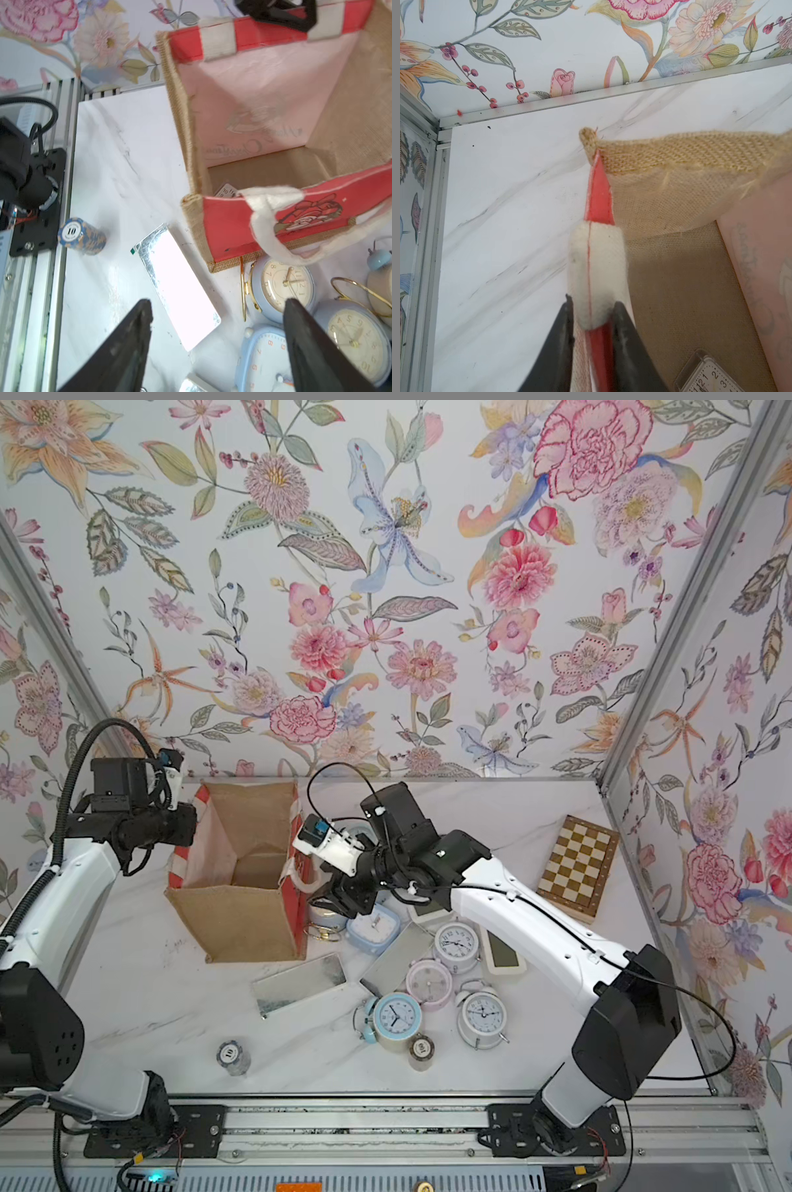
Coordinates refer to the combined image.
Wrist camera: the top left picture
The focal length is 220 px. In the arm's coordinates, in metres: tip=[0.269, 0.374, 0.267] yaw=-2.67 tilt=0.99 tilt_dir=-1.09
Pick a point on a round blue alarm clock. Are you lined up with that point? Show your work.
Round blue alarm clock: pixel (281, 288)
Spot straight below the gripper: (217, 321)
Error right in the picture ≈ 0.084 m
Error up in the picture ≈ 0.035 m
Picture right, in the arm's axes = (cos(yaw), sin(yaw)) = (cos(-2.67), sin(-2.67)) = (-0.891, -0.454)
Picture up, in the arm's axes = (-sin(yaw), cos(yaw)) = (0.454, -0.891)
Move = error right · picture right + error up · picture up = 0.084 · (-0.891, -0.454) + 0.035 · (0.454, -0.891) = (-0.059, -0.069) m
New position = tip + move = (0.269, 0.374) + (-0.059, -0.069) = (0.210, 0.305) m
Distance to move = √((-0.059)² + (-0.069)²) = 0.091 m
Lined up (within 0.02 m)? 0.091 ≥ 0.02, so no
